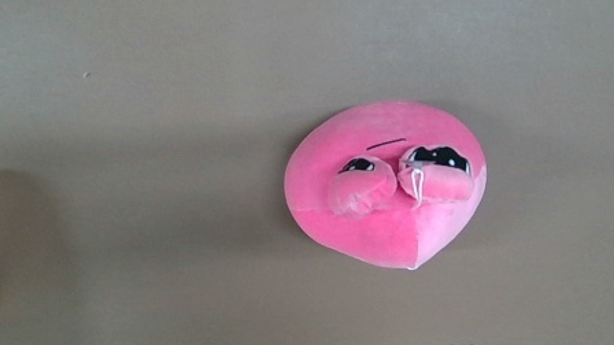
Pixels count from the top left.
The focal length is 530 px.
1. If the image is split into two equal columns numbered 0 and 1 from the right, which holds the bulging black eye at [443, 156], column 1 or column 0?
[a] column 0
[b] column 1
[a]
2. Measured horizontally, which side edge of the photo is a longer distance from the bulging black eye: right or left?
[a] right
[b] left
[b]
